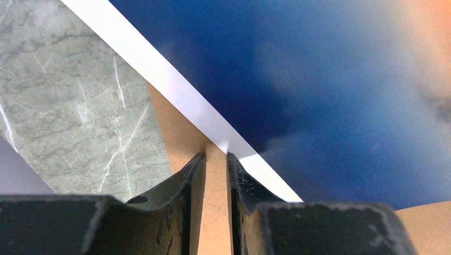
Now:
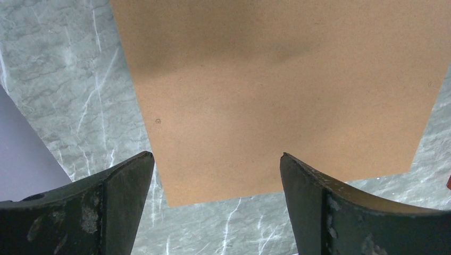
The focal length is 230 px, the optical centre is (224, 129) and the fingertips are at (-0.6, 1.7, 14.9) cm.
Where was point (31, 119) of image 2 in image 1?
[45, 177]
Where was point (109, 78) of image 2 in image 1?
[136, 139]
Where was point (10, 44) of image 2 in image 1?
[12, 98]
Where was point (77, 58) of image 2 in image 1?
[95, 115]
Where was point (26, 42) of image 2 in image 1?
[30, 96]
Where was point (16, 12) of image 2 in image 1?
[13, 60]
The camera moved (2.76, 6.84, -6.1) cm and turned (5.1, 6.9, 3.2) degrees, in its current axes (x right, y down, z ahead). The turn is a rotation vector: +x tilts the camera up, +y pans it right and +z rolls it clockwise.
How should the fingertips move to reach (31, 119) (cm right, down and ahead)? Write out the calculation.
Match in image 1: (45, 177)
Lens distortion: small
Without the rotation = (45, 177) rotated by (-5.1, -6.9, -3.2) degrees = (-6, 218)
Disparity in y = 218 - 119 = 99 px
Pixels from centre = 218 - 129 = 89 px
Depth = (focal length * move down - pixels from centre * move ahead) / disparity = (230 * 6.84 - 89 * (-6.1)) / 99 = (1573.2 - (-542.9)) / 99 = 2116.1 / 99 = 21.4 cm
Right of the camera: about -18.3 cm
Down from the camera: about -0.9 cm
From the fingertips = (right, down, depth) - fingertips = (-18.3, -0.9, 21.4) - (-0.6, 1.7, 14.9) = (-17.7, -2.6, 6.5) cm
Between the fingers? no
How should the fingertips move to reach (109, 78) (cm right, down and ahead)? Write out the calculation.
Match in image 1: (136, 139)
Lens distortion: small
Without the rotation = (136, 139) rotated by (-5.1, -6.9, -3.2) degrees = (103, 167)
Disparity in y = 167 - 78 = 89 px
Pixels from centre = 167 - 129 = 38 px
Depth = (focal length * move down - pixels from centre * move ahead) / disparity = (230 * 6.84 - 38 * (-6.1)) / 89 = (1573.2 - (-231.8)) / 89 = 1805 / 89 = 20.3 cm
Right of the camera = (x - centre x) * depth / focal length = (109 - 224) * 20.3 / 230 = -10.2 cm
Down from the camera = (y - centre y) * depth / focal length = (78 - 129) * 20.3 / 230 = -4.5 cm
From the fingertips = (right, down, depth) - fingertips = (-10.2, -4.5, 20.3) - (-0.6, 1.7, 14.9) = (-9.6, -6.2, 5.4) cm
Between the fingers? no
